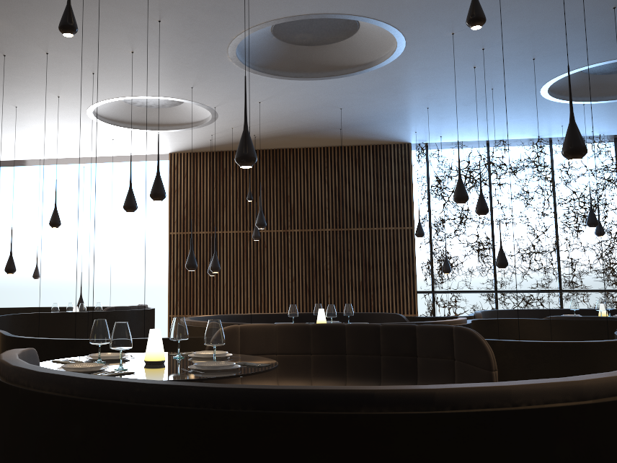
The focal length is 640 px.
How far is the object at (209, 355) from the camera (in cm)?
474.6
